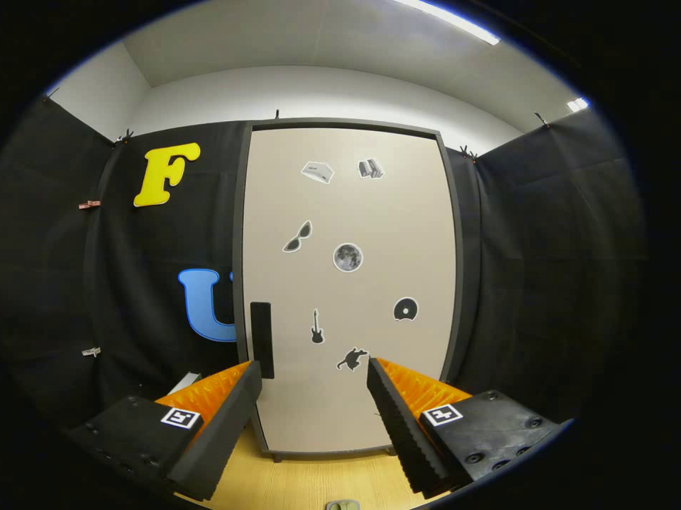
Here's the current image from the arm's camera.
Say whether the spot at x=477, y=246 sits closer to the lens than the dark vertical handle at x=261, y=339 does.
nope
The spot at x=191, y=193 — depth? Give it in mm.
708mm
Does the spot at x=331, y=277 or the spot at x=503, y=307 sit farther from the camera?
the spot at x=503, y=307
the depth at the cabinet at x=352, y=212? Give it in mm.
345mm
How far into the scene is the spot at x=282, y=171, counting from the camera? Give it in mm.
337mm
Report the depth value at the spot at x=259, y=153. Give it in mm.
335mm
